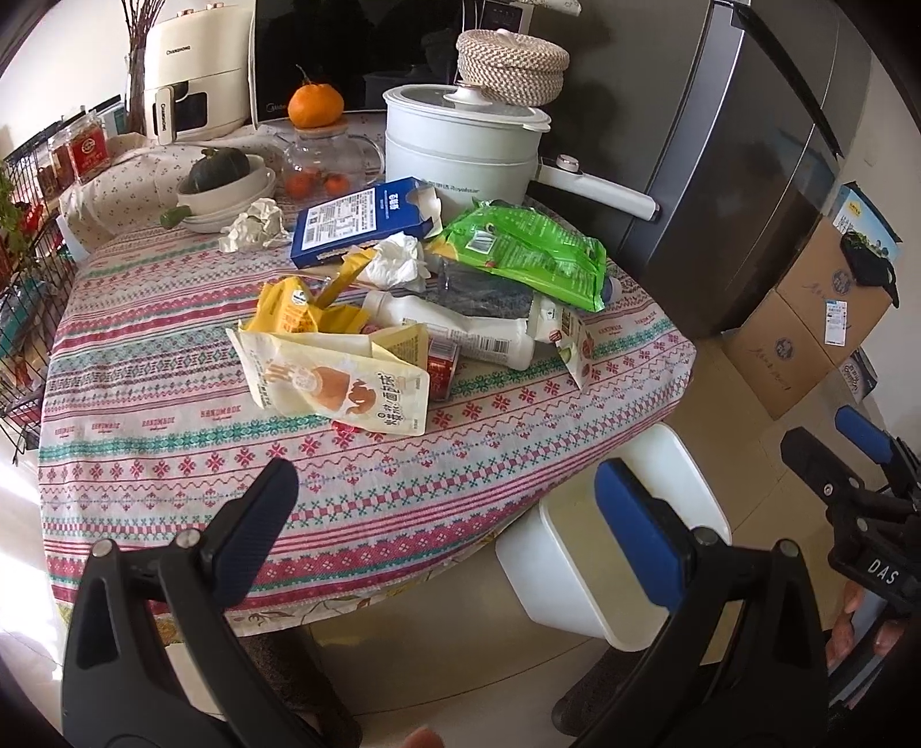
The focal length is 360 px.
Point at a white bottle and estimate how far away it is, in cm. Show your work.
Position in the image: (484, 339)
Endpoints: (362, 305), (533, 347)
Apparent span = sqrt((533 - 362)^2 + (347 - 305)^2) = 176 px
Real span: about 15.9 cm
Depth = focal length * real span / apparent span = 360 * 15.9 / 176 = 32.5 cm
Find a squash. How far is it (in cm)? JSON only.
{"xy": [222, 167], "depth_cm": 37.7}
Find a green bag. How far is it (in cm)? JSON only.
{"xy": [513, 243], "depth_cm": 35.5}
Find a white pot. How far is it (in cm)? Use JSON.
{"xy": [452, 138], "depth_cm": 35.6}
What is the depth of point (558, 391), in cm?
33.2
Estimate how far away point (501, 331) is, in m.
0.307
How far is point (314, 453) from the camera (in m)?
0.261
